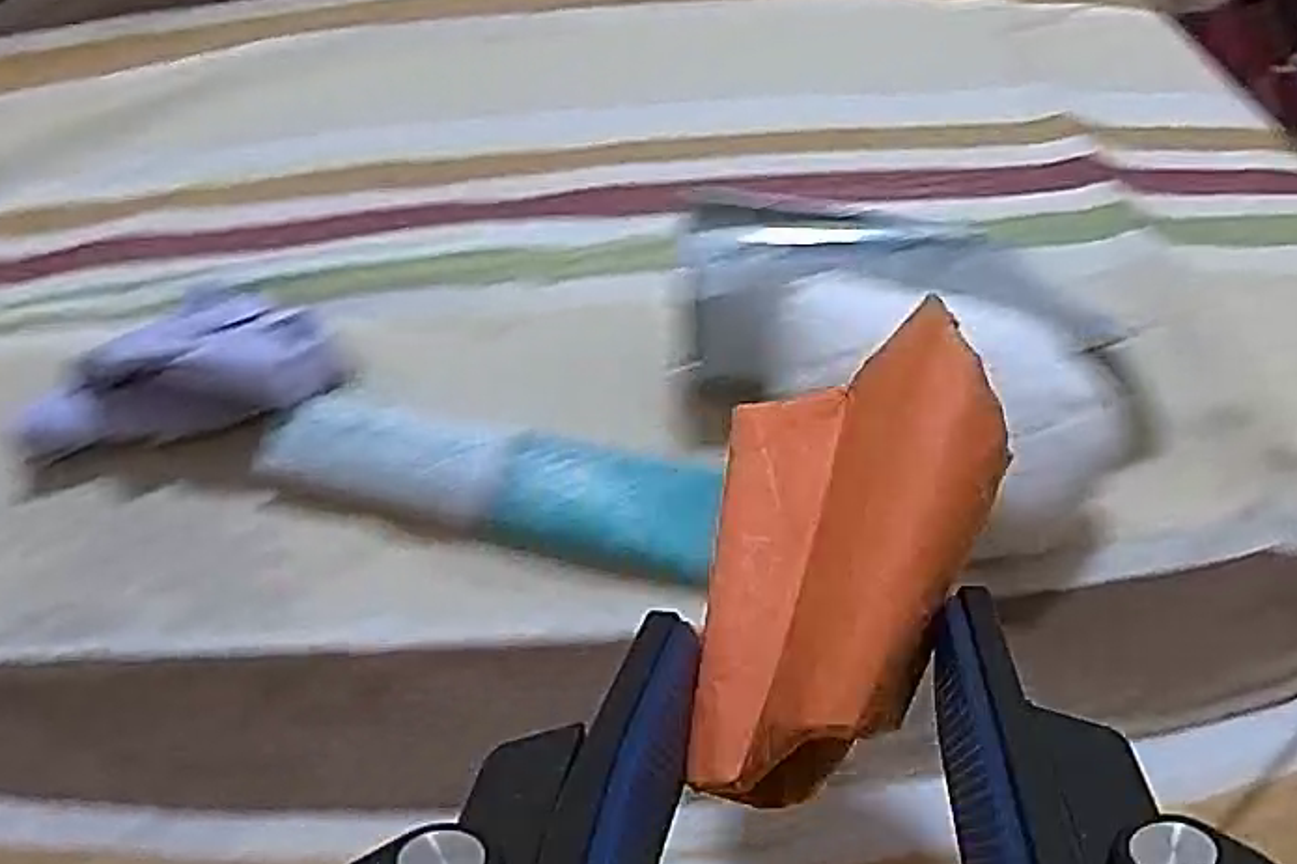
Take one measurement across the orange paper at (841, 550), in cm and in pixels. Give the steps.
Real size ≈ 2.6 cm
Opposite edges: (718, 534), (962, 567)
Apparent size = √((962 - 718)² + (567 - 534)²) = 246 px
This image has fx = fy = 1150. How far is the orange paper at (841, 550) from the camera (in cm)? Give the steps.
Depth = focal length · real size / apparent size = 1150 · 2.6 / 246 = 12.2 cm
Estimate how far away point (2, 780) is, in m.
0.14
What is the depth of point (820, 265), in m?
0.20
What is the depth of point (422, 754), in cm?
15.8
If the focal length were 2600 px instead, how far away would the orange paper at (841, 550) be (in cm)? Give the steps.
Depth = focal length · real size / apparent size = 2600 · 2.6 / 246 = 27.5 cm
